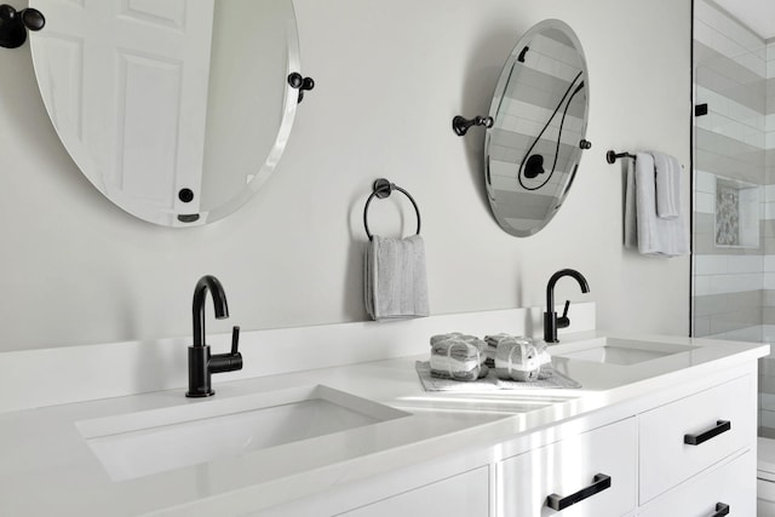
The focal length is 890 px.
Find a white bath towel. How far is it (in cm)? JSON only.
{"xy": [647, 216], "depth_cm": 272.8}
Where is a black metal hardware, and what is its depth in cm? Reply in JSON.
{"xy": [201, 348], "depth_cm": 159.0}
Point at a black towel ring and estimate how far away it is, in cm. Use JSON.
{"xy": [384, 193], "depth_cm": 199.4}
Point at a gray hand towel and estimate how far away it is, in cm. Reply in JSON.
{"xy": [396, 279], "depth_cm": 195.0}
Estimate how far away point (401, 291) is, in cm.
196.1
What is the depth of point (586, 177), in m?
2.619
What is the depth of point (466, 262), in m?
2.216
